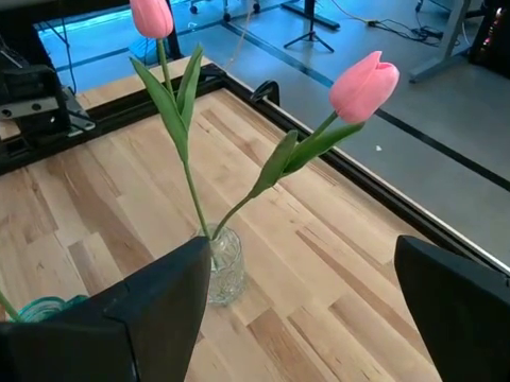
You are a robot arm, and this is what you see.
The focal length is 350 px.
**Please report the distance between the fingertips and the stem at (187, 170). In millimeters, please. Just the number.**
255

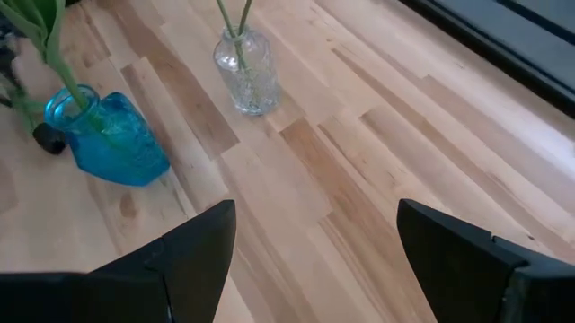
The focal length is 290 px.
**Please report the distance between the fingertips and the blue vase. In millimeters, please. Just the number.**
250

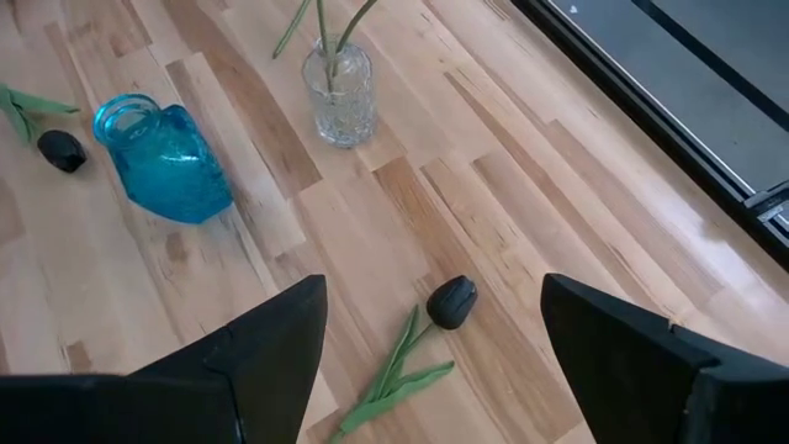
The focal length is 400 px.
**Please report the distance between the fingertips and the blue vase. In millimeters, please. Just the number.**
278

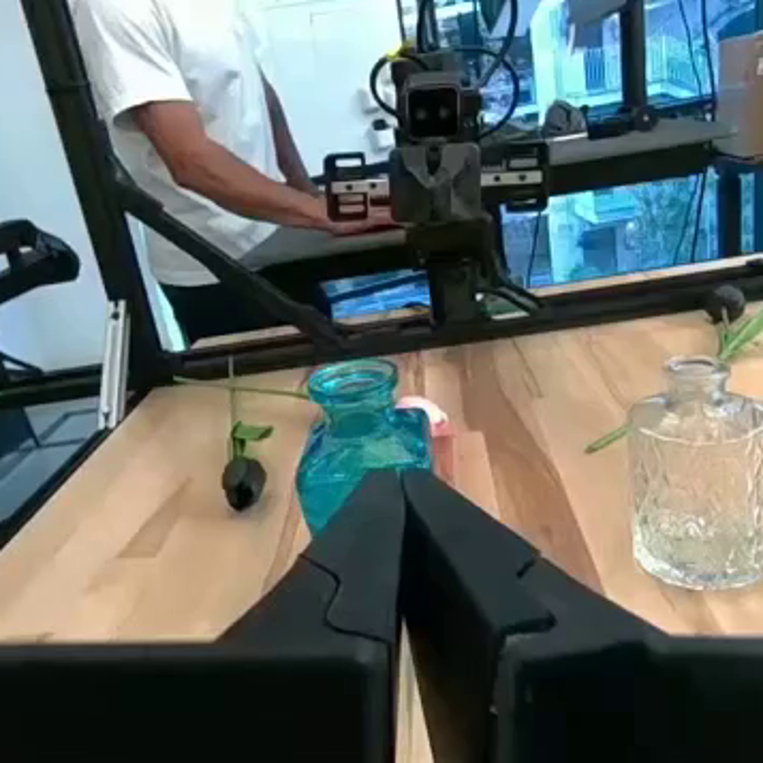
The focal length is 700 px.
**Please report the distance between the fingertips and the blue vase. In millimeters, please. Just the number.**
229

